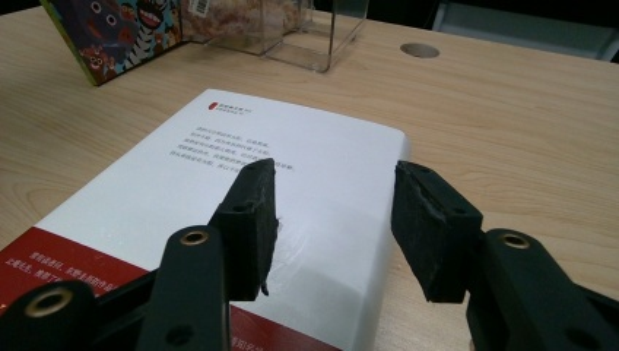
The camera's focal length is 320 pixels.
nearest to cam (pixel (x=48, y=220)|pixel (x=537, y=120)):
pixel (x=48, y=220)
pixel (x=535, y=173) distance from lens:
23.5 centimetres
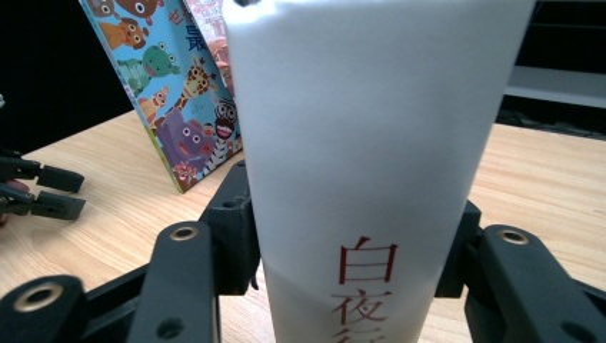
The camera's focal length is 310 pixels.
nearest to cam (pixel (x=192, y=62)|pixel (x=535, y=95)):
pixel (x=192, y=62)
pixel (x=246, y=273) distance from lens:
8.3 centimetres
